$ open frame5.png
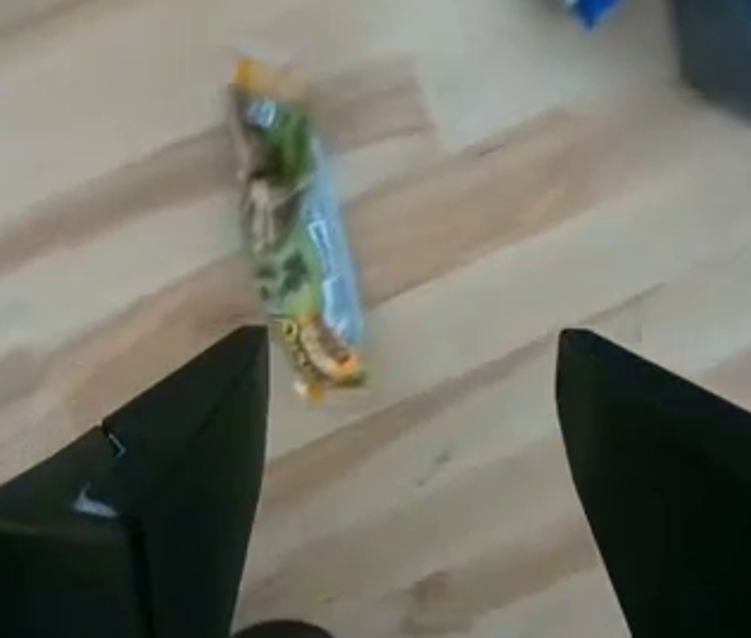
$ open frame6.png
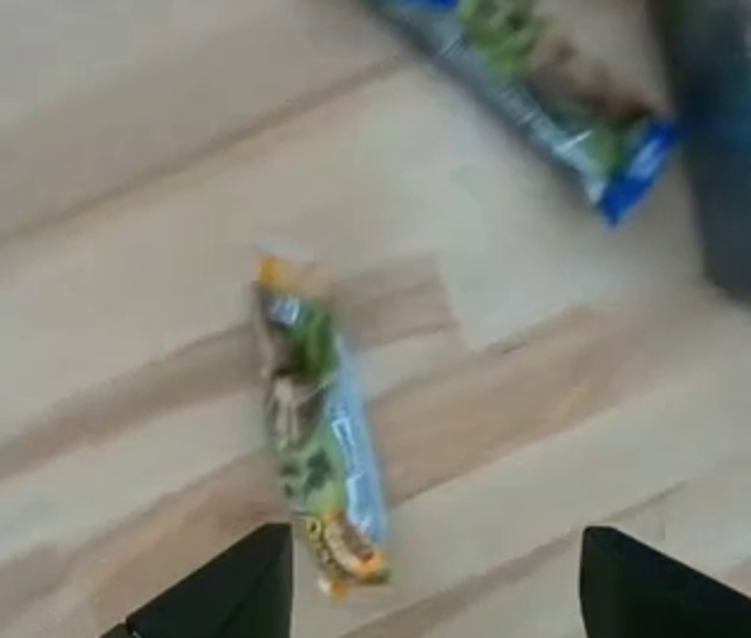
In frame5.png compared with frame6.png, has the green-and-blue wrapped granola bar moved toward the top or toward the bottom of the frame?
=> Toward the top.
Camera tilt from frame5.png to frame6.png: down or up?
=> Up.
